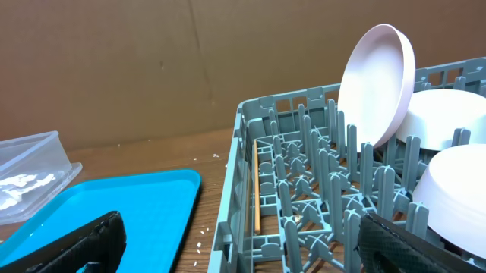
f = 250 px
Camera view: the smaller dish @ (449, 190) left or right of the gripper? Right.
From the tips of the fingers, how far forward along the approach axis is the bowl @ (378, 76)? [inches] 11.9 in.
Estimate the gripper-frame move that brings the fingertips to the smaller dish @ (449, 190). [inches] Right: 7.2 in / down: 2.4 in / forward: 4.1 in.
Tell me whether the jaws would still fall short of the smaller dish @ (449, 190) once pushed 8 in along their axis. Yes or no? No.
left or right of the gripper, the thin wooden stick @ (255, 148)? Right.
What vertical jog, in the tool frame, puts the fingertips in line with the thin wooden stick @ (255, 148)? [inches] Down: 6.0 in.
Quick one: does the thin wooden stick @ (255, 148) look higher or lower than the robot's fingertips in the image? Higher.
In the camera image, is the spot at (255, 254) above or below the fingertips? Below.
